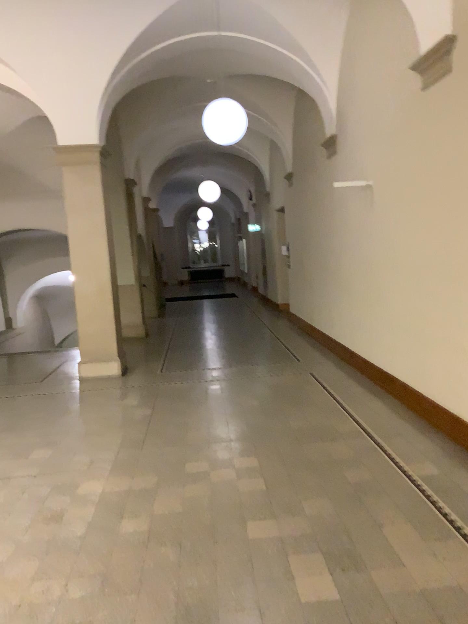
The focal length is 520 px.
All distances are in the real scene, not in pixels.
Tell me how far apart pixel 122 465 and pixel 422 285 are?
3062 mm

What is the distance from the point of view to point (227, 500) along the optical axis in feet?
11.6

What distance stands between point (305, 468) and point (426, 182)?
2.64 metres

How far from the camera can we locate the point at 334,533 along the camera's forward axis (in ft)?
10.0

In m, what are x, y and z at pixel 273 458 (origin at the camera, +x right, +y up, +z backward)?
(0.32, -1.24, -4.18)

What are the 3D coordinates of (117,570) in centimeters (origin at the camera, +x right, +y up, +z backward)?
(-64, -145, -283)

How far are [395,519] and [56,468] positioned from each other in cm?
265

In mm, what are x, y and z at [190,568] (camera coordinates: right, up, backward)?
(-233, -1432, -2816)

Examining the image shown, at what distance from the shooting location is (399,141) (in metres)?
4.84

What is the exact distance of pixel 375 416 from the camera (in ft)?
16.1

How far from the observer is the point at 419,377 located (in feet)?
16.1

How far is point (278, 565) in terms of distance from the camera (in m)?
2.80

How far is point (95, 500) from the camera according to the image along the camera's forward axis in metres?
3.65

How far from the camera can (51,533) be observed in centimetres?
323

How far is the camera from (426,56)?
13.5ft

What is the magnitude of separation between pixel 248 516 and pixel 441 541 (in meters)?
1.15
